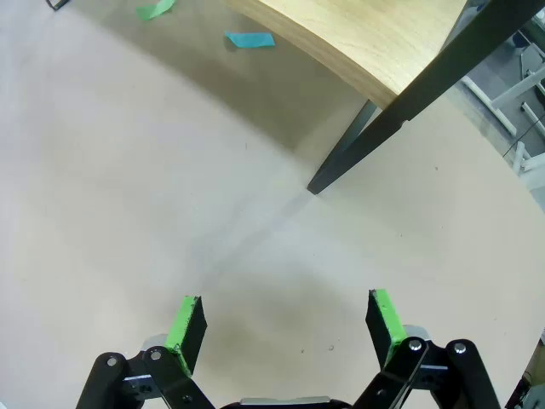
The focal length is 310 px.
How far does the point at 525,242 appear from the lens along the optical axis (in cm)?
29.8

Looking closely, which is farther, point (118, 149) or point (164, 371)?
point (118, 149)

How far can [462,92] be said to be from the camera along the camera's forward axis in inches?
50.92

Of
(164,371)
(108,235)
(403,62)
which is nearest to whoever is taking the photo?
(164,371)

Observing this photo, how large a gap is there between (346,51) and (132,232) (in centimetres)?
21.6

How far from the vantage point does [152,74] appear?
26.5 centimetres

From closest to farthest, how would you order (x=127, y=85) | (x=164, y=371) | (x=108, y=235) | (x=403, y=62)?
(x=164, y=371) < (x=403, y=62) < (x=108, y=235) < (x=127, y=85)

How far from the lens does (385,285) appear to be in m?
0.27

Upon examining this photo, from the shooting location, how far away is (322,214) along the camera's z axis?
10.50 inches

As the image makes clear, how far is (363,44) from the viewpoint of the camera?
0.11 metres

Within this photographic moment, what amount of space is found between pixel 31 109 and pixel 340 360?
0.40 metres

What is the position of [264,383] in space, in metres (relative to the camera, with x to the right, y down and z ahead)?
(-0.006, 0.148, 0.239)

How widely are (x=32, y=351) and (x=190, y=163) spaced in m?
0.25

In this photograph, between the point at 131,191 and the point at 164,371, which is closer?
the point at 164,371

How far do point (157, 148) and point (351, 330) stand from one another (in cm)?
23.7

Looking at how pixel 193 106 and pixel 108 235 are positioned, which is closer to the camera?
pixel 108 235

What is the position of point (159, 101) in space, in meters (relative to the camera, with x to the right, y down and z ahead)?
(-0.105, -0.105, 0.262)

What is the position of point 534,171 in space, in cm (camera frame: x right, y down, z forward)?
(129.6, -20.6, 110.2)

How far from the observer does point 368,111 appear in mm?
286

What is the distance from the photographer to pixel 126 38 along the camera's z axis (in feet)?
0.88

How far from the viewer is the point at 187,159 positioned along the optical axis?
0.846 ft

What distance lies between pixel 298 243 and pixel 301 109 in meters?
0.12
